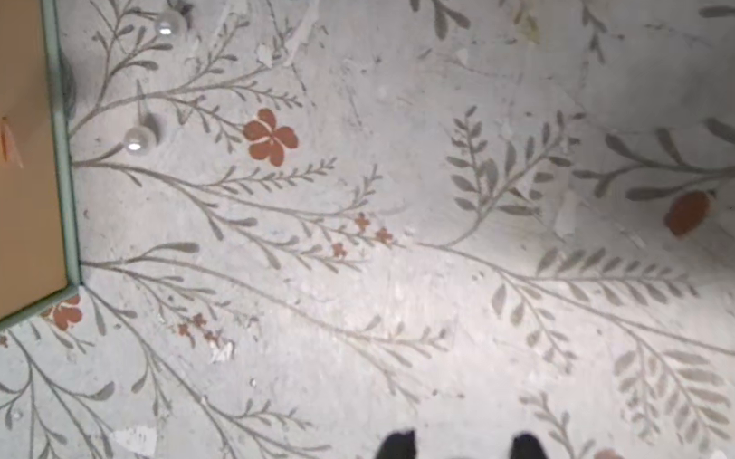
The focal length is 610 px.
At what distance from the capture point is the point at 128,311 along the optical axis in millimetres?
195

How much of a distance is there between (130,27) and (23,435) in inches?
5.10

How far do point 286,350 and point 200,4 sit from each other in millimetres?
88

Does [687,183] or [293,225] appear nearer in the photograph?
[687,183]

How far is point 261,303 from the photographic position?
176 millimetres

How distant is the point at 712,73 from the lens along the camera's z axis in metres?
0.115

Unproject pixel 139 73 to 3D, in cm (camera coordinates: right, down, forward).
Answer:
(-5.9, -4.0, 17.0)

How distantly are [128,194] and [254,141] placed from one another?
0.043m

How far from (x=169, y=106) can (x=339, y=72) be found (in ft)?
0.164

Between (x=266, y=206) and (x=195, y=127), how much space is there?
1.08 inches

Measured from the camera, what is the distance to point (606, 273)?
0.448 feet

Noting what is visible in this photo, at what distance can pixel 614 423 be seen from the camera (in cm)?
14.6

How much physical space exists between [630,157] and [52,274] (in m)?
0.158

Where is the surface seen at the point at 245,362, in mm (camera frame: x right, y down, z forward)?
(-32, 32, 183)

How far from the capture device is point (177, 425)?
199mm

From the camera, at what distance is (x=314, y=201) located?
0.528 feet

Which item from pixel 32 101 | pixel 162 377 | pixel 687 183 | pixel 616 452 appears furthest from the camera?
pixel 162 377

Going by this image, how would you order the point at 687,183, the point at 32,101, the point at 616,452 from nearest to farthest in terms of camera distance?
the point at 687,183 < the point at 616,452 < the point at 32,101

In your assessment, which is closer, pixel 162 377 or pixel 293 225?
pixel 293 225

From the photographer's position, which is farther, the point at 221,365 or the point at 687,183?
the point at 221,365

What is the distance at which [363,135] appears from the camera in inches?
5.92

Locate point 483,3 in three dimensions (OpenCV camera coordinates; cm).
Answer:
(2.6, -4.8, 13.0)

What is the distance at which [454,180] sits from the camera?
0.145 meters
